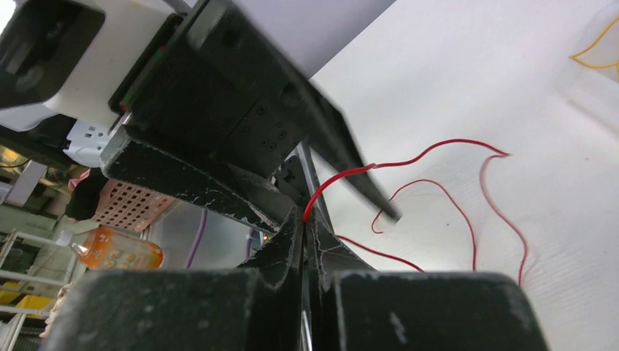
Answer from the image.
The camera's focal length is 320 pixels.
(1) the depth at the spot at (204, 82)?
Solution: About 14 centimeters.
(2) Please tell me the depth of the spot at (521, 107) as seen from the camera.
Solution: It's 34 centimeters away.
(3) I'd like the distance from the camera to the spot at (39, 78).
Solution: It's 11 centimeters away.
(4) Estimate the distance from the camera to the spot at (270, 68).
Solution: About 13 centimeters.
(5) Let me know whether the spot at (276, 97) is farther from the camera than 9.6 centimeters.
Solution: Yes
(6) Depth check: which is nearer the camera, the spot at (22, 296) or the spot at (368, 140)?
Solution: The spot at (368, 140) sits closer.
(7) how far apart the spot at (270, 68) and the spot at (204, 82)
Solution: approx 3 centimeters
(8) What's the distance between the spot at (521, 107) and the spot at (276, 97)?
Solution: I'd say 32 centimeters.
